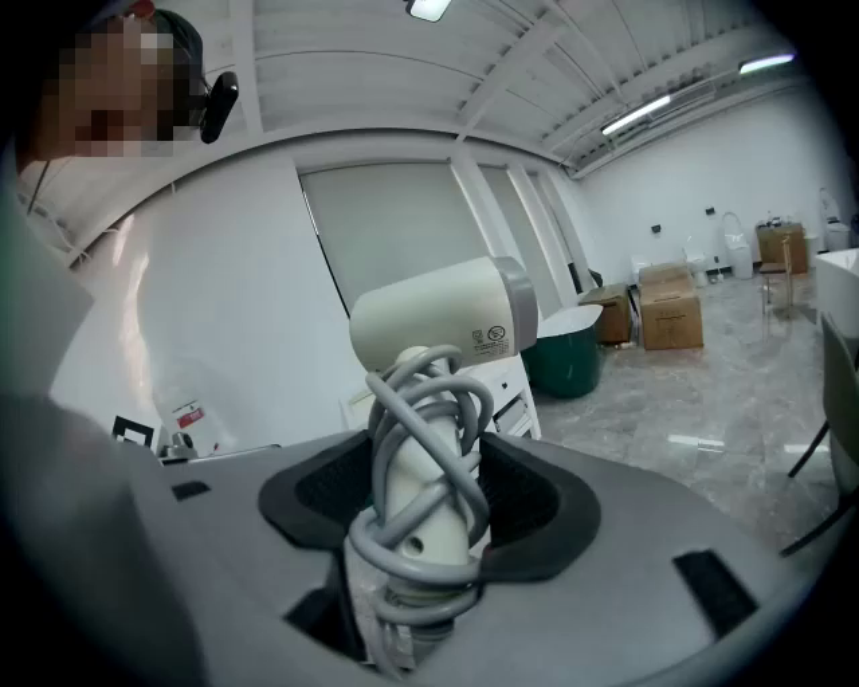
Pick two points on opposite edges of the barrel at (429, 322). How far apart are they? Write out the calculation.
Real size ≈ 11.0 cm
Endpoints: (352, 342), (535, 296)
Apparent size = √((535 − 352)² + (342 − 296)²) = 189 px
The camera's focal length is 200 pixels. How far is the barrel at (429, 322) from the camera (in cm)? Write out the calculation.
Depth = focal length × real size / apparent size = 200 × 11.0 / 189 = 11.6 cm
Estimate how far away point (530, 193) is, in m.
2.31
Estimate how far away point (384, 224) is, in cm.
151.1
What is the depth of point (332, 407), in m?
1.12
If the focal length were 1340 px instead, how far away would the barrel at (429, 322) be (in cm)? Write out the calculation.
Depth = focal length × real size / apparent size = 1340 × 11.0 / 189 = 78.0 cm
